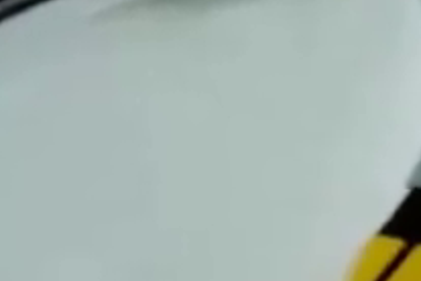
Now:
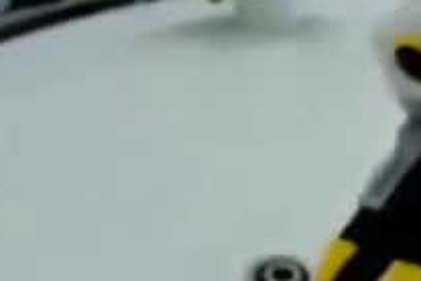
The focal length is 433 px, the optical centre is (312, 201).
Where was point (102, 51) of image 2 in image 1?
[53, 38]
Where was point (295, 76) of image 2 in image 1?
[284, 34]
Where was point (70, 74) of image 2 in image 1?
[14, 71]
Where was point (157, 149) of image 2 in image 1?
[107, 162]
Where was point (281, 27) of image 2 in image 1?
out of view
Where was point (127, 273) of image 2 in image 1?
out of view
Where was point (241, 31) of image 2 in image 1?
out of view
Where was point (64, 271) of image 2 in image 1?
out of view
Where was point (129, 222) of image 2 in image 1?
out of view
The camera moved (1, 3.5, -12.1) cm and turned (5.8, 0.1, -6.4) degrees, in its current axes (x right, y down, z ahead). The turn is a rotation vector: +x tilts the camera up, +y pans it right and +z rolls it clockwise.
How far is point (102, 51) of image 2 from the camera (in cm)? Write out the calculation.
In image 1: (53, 38)
Lens distortion: too large to triangulate
Depth ~ 70.3 cm
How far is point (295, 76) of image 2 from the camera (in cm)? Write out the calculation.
In image 1: (284, 34)
Lens distortion: too large to triangulate
Depth ~ 59.1 cm
